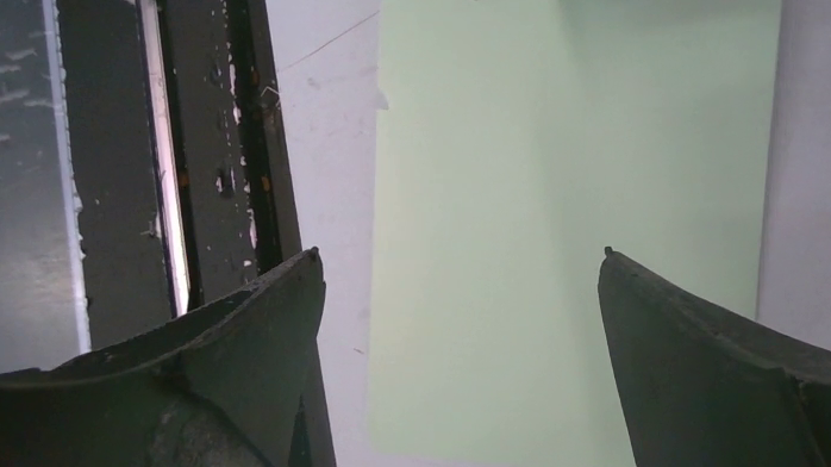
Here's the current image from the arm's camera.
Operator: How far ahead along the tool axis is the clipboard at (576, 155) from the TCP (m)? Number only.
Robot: 0.131
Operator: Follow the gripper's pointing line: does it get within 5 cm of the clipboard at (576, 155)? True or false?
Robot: False.
